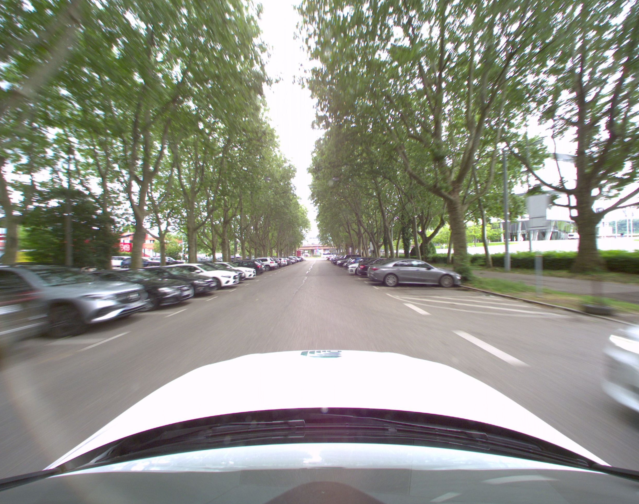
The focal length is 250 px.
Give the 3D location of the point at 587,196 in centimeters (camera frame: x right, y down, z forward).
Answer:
(1489, -303, 1407)

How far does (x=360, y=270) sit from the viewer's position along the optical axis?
17.8 m

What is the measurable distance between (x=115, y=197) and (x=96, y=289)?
30156 millimetres

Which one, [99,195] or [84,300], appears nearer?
[84,300]

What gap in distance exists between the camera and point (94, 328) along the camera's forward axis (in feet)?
20.1

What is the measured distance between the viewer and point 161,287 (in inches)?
316

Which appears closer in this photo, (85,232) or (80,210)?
(80,210)

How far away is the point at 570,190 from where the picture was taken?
1479 cm

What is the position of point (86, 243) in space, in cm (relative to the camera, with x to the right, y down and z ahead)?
(-1731, -58, 1859)

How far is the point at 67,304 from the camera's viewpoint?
18.6 feet

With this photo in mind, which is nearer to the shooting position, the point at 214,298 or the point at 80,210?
the point at 214,298

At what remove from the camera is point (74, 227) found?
18.6 meters

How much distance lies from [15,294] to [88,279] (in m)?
3.14

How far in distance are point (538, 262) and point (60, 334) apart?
2517cm

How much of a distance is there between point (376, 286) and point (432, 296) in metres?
3.39

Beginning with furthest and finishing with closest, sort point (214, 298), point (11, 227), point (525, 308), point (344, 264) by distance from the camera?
1. point (344, 264)
2. point (11, 227)
3. point (214, 298)
4. point (525, 308)

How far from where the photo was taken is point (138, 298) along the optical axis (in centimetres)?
636

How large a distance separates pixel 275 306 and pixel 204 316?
205cm

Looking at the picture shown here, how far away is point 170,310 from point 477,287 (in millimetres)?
12455

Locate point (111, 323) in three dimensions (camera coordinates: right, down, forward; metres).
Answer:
(-5.41, 1.85, 6.49)

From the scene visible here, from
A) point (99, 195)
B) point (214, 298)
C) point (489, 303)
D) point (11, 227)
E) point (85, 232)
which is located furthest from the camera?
point (99, 195)

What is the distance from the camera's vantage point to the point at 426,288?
11.9 meters

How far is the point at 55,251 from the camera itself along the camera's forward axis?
17528mm
